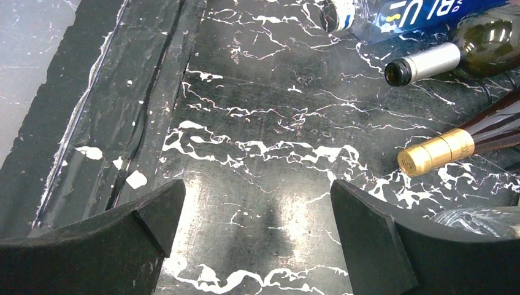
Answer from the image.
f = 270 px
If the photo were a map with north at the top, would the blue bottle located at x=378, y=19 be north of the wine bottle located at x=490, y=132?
Yes
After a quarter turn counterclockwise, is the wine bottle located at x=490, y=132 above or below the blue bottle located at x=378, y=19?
Above
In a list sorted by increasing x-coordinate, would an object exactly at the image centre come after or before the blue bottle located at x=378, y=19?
Before
